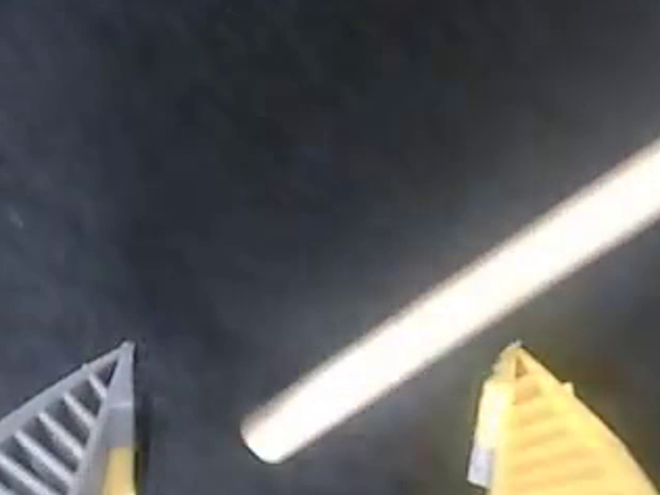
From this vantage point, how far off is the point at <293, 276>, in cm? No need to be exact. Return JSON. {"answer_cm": 14}
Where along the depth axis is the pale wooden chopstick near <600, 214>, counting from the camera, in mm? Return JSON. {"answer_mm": 133}
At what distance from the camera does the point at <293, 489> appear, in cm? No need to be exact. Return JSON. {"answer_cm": 15}
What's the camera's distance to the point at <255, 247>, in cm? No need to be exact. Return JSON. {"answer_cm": 14}
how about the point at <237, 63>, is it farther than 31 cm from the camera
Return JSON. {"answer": false}
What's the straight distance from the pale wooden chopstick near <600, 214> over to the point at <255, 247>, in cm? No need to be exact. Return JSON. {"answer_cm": 5}
